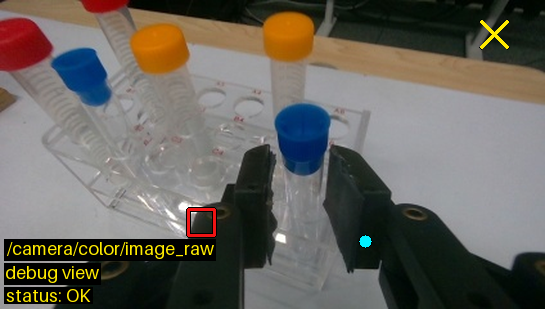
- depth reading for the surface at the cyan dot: 76 mm
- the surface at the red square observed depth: 66 mm
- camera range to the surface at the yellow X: 1494 mm
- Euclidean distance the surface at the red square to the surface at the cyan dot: 44 mm
